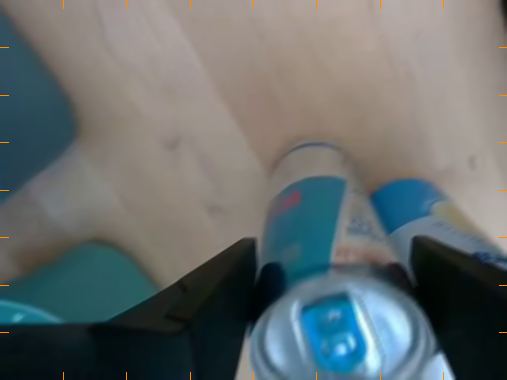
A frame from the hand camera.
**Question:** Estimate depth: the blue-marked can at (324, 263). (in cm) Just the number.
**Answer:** 8.9

